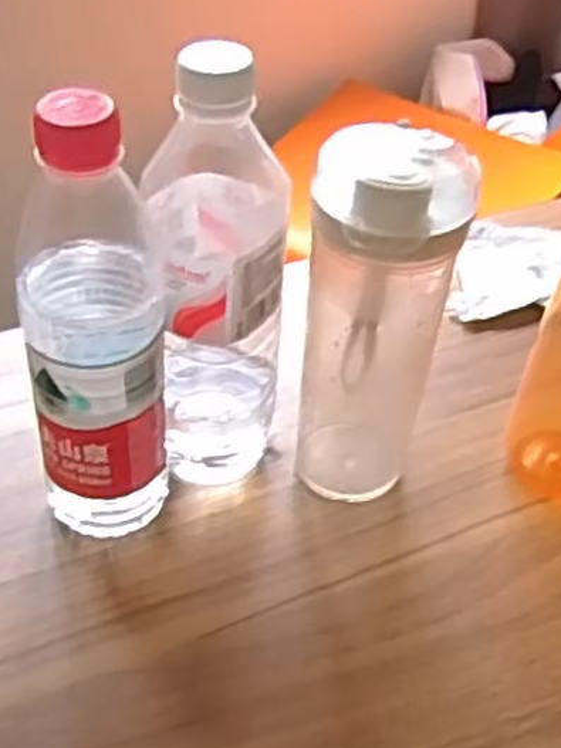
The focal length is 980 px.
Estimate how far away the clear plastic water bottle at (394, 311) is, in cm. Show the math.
Endpoints: (399, 123), (364, 502)
Real size: about 18.7 cm
Size in the image = sqrt((399 - 364)^2 + (502 - 123)^2) = 381 px
Distance from the camera = focal length * real size / size in the image = 980 * 18.7 / 381 = 48.1 cm
